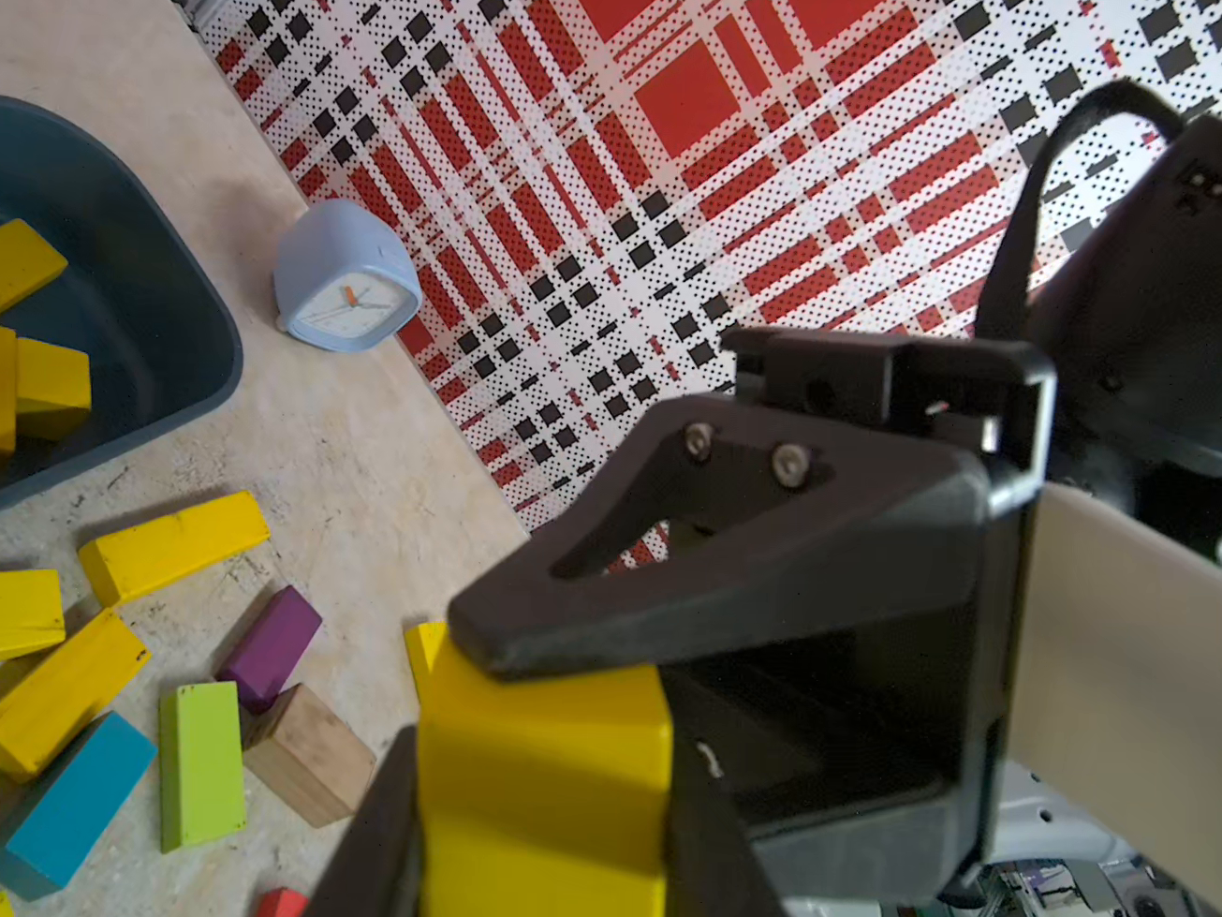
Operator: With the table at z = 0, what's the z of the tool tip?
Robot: 24.6 centimeters
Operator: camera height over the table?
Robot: 30.5 centimeters
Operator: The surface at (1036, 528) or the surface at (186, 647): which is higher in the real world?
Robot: the surface at (1036, 528)
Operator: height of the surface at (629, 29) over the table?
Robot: 31.9 centimeters
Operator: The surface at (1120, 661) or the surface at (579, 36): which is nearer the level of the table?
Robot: the surface at (579, 36)
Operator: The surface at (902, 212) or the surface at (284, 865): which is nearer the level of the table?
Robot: the surface at (284, 865)
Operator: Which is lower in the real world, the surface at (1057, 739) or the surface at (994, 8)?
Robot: the surface at (1057, 739)
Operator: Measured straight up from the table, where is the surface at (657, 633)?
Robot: 27.3 centimeters
